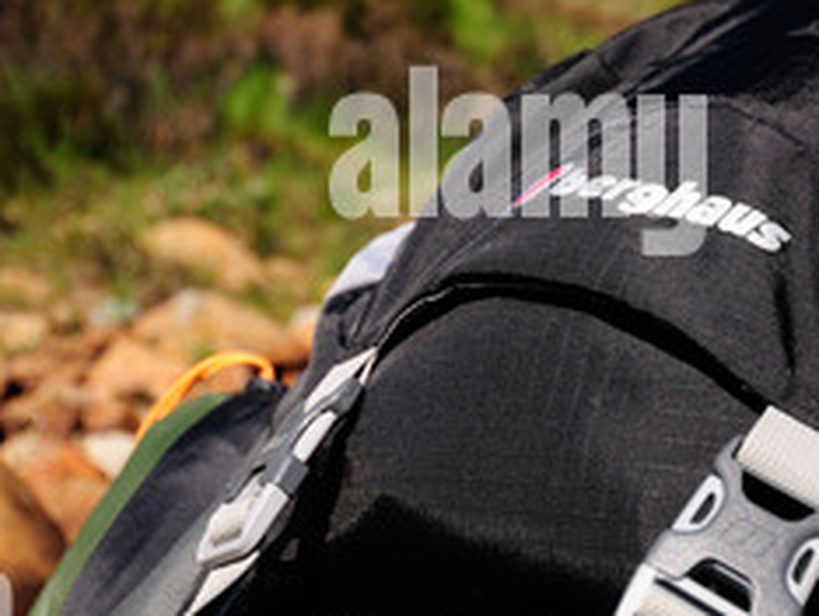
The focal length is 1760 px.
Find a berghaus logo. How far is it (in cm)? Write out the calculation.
Pixel: (663, 204)
Endpoints: (537, 180), (789, 232)
Size in the image = √((789 − 537)² + (232 − 180)²) = 257 px
Physical size ≈ 7.2 cm
Distance = focal length × physical size ÷ size in the image = 1760 × 7.2 ÷ 257 = 49.3 cm
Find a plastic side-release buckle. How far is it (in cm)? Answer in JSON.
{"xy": [726, 589], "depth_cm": 41.8}
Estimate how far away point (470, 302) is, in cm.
49.7
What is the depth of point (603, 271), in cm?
47.2
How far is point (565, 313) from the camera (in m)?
0.48
